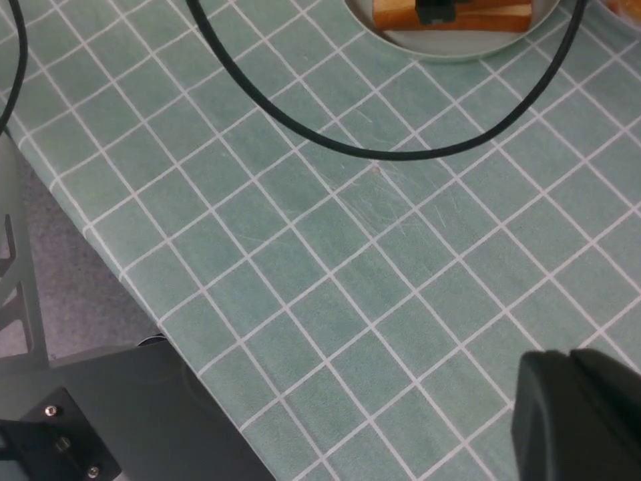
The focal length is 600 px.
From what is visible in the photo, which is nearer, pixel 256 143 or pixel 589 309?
pixel 589 309

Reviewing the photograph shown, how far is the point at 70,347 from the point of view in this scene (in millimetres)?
1277

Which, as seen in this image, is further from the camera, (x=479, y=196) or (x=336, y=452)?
(x=479, y=196)

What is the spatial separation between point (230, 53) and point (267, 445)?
316 millimetres

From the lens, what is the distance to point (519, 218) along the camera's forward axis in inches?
17.47

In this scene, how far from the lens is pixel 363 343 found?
0.423 meters

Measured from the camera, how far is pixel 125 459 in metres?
0.432

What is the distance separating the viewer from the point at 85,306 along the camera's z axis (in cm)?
130.1

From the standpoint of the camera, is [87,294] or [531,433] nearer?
[531,433]

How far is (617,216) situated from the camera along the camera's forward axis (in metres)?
0.438

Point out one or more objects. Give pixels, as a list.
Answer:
- black cable [388, 155]

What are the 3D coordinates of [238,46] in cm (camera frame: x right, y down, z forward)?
(-6.9, -16.4, 51.5)

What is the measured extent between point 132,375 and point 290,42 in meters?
0.300

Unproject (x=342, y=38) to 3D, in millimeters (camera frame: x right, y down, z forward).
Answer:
(19, -168, 508)

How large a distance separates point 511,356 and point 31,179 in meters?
0.410

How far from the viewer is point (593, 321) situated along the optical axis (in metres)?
0.415

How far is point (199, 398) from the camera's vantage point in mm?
464

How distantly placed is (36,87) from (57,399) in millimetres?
267
